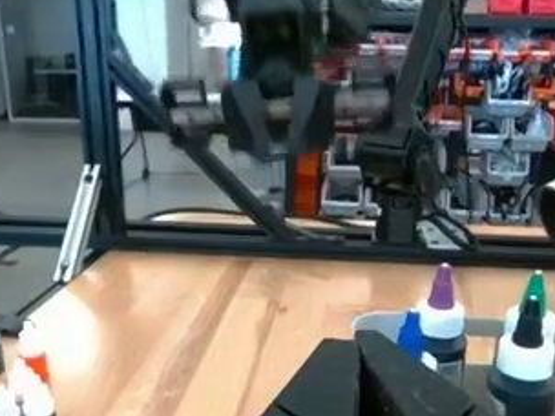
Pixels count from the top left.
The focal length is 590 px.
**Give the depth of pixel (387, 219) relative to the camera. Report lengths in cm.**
Around 71.1 centimeters.

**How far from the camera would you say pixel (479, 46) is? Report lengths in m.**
About 2.152 meters.

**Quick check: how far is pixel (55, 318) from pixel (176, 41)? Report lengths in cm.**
Looks like 433.1 centimeters.

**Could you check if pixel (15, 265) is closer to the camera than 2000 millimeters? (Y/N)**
N.

